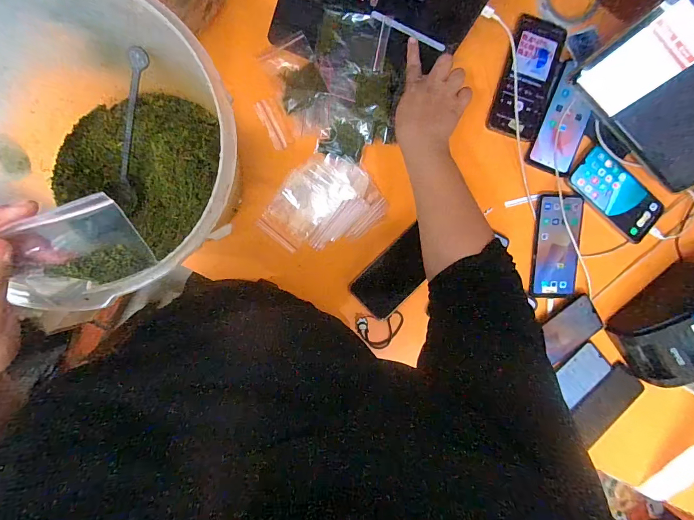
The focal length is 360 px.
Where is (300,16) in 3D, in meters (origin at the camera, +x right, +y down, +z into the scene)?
(-0.063, -0.331, 0.483)

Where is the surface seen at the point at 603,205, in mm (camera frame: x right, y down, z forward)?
(408, -86, 566)

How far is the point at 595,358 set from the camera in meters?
0.594

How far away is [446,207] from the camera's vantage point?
43.3 cm

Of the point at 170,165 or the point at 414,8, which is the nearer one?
the point at 170,165

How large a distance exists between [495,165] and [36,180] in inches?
23.61

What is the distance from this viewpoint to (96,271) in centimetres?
24.0

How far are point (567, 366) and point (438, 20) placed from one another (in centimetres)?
56.4

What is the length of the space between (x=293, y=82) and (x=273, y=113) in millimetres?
49

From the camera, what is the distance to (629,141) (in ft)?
1.748

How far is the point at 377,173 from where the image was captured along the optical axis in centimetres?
53.2

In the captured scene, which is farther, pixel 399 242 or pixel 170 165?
pixel 399 242

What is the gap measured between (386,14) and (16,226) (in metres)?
0.487

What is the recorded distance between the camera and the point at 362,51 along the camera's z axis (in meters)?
0.492

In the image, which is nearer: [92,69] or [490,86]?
[92,69]

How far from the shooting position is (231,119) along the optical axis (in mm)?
291

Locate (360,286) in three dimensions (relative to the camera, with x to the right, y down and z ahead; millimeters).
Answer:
(21, 40, 546)

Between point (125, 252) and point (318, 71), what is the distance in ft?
1.208

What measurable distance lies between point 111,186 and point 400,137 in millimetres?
372

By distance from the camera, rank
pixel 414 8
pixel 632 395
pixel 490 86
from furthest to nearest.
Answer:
pixel 632 395 → pixel 490 86 → pixel 414 8

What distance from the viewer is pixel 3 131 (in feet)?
1.182

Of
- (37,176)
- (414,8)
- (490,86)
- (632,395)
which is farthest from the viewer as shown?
(632,395)

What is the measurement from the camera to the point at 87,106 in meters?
0.439
